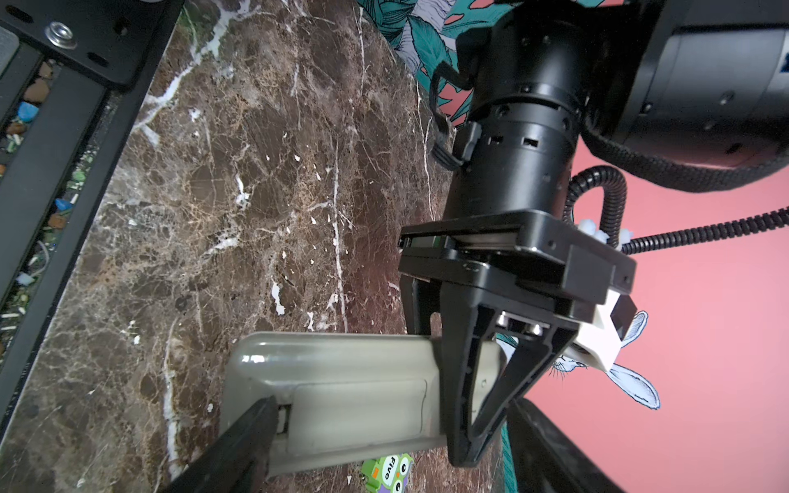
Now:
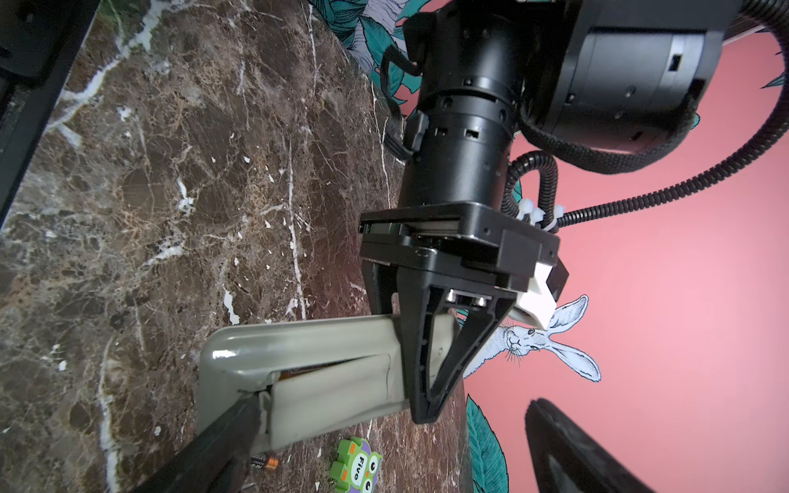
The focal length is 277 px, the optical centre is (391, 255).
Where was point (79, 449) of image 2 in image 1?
[147, 416]
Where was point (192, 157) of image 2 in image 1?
[249, 156]
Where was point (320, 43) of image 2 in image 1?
[369, 44]
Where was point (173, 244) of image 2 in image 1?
[230, 235]
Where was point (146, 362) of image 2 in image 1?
[203, 344]
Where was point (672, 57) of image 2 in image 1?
moved
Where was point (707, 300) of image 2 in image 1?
out of view
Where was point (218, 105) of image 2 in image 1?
[274, 106]
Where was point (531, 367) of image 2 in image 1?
[576, 386]
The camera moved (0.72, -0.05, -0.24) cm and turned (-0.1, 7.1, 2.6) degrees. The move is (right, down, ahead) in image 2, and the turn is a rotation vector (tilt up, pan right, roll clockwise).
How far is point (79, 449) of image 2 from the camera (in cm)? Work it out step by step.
Match in image 1: (147, 416)
Lens distortion: small, but non-square pixels can throw off triangulation
Depth by eye ≈ 17.0 cm
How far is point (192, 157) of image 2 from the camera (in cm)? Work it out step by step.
Match in image 1: (249, 156)
Lens distortion: small
Corrected for the turn = (249, 156) rotated by (0.1, -7.1, -2.6) degrees = (197, 156)
Disparity in x = 197 - 192 = 5 px, too small to triangulate
Depth by eye ≈ 25.9 cm
